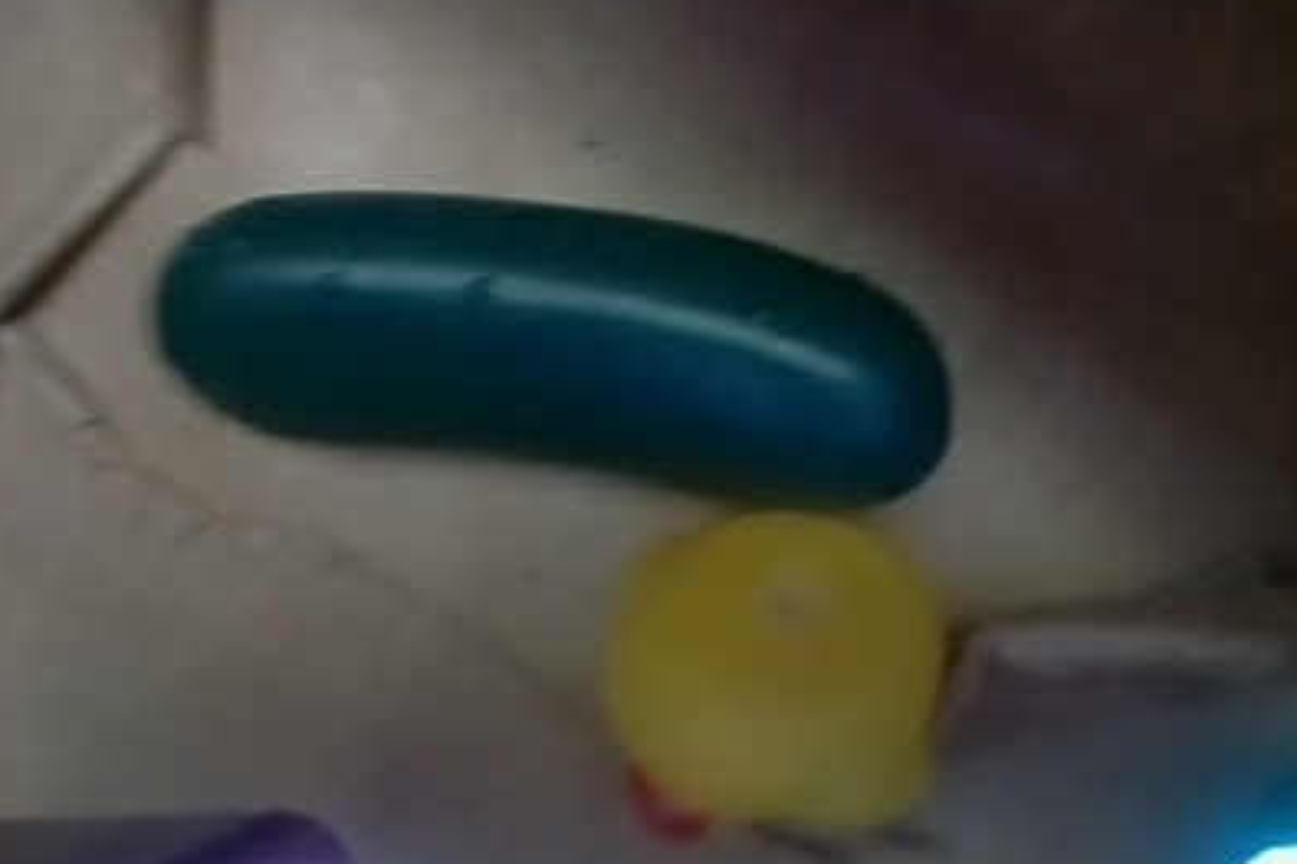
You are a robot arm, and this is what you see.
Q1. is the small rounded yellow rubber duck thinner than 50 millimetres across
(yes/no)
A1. yes

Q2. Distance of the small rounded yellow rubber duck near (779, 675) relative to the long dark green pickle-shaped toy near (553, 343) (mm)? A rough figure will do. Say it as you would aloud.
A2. thirty-five millimetres

